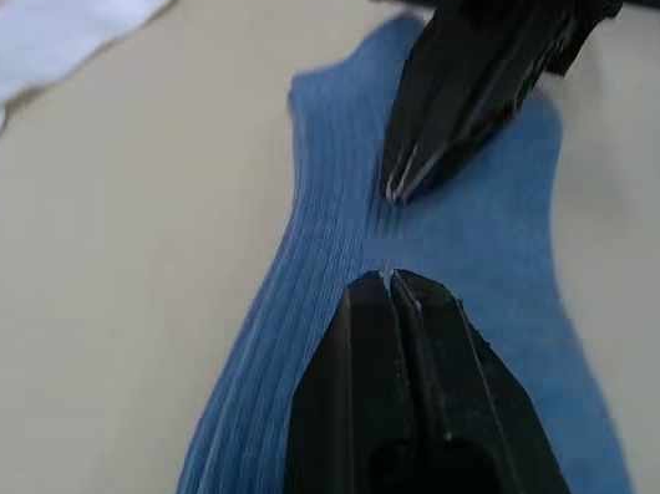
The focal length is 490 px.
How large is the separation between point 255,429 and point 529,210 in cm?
9.7

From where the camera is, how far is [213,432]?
98 millimetres

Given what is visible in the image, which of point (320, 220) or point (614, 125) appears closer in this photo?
point (320, 220)

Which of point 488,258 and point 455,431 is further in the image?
point 488,258

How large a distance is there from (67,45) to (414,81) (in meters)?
0.199

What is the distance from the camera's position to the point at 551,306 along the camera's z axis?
12.1 cm

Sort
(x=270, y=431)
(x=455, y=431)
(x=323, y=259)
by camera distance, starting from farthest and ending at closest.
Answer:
(x=323, y=259), (x=270, y=431), (x=455, y=431)

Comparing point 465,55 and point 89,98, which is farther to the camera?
point 89,98

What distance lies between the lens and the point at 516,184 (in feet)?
0.489

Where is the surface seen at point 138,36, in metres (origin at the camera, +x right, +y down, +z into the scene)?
(-0.100, -0.110, 0.258)

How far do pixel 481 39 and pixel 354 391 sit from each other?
11.2 centimetres

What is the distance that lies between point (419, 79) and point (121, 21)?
0.200 metres

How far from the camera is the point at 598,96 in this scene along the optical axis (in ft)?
0.659

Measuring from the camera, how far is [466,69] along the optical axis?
130 millimetres

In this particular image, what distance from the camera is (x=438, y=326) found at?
0.071 metres

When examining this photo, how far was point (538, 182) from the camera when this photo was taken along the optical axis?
0.505 ft

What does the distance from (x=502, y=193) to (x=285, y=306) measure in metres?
0.074

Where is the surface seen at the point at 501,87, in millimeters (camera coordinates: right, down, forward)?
(44, -41, 127)

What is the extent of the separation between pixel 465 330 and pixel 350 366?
0.018 meters

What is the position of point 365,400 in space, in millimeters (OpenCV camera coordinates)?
(4, 19, 62)

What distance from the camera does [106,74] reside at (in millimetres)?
236

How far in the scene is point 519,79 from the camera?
5.01 inches

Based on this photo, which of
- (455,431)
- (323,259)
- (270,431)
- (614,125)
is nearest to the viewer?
(455,431)
